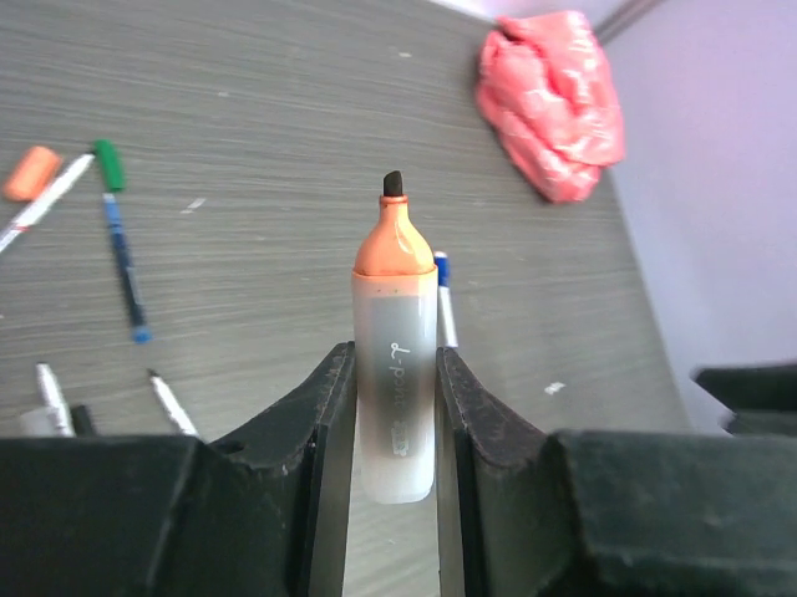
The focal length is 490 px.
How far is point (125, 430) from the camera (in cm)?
34.1
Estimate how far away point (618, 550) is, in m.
0.03
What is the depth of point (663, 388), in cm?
72.8
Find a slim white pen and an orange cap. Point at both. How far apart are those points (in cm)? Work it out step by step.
Slim white pen: at (178, 416), depth ≈ 36.1 cm
Orange cap: at (34, 173), depth ≈ 33.7 cm
Offset in the image plane ≈ 19.7 cm
Depth offset = 36.1 - 33.7 = 2.4 cm
Straight-line distance = √(offset in the image plane² + depth offset²) = √(19.7² + 2.4²) = 19.8 cm
